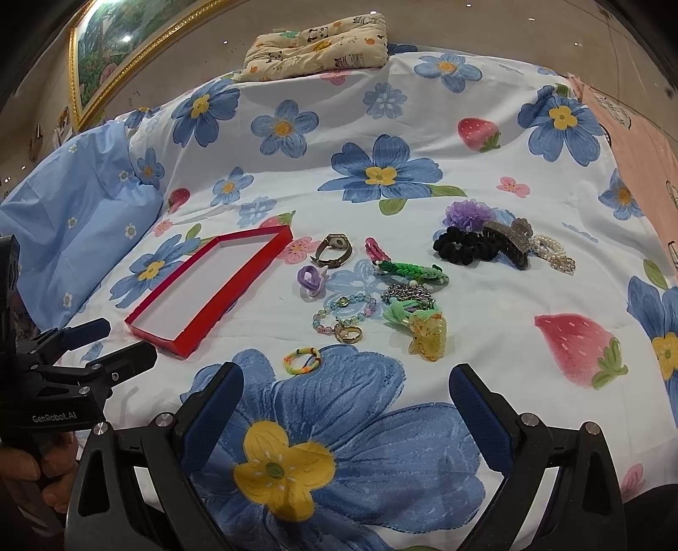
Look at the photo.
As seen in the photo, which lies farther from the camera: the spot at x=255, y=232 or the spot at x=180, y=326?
For the spot at x=255, y=232 versus the spot at x=180, y=326, the deeper object is the spot at x=255, y=232.
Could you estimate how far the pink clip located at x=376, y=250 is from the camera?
The pink clip located at x=376, y=250 sits 35.7 cm from the camera.
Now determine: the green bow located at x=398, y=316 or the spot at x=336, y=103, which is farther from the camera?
Between the green bow located at x=398, y=316 and the spot at x=336, y=103, the greater distance from the camera belongs to the spot at x=336, y=103.
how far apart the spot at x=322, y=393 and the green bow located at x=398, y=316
The straight-line distance between the spot at x=322, y=393 and the green bow located at x=398, y=316 is 10.6 cm.
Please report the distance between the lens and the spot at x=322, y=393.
The picture puts the spot at x=322, y=393 at a depth of 17.9 cm.
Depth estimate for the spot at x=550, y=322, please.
The depth of the spot at x=550, y=322 is 20.5 cm.
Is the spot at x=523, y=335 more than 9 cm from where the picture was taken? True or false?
True.
